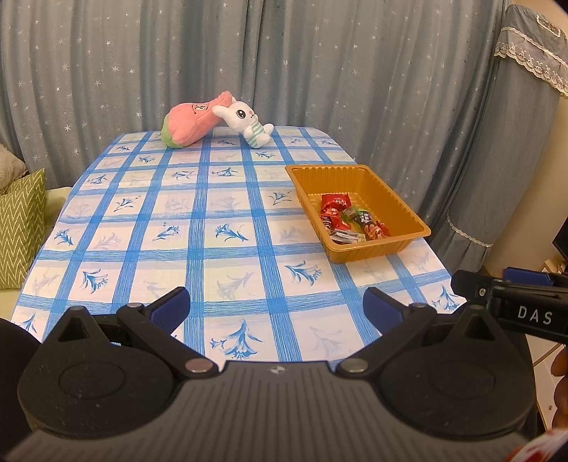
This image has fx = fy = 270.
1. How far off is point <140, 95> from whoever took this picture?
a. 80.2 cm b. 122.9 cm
a
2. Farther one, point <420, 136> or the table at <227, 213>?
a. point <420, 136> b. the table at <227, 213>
a
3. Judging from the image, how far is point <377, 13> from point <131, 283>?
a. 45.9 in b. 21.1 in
a
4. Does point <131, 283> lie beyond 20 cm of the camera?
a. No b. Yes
b
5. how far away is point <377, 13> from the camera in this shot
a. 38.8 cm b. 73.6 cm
b
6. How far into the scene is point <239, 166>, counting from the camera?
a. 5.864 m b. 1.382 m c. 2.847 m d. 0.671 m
d
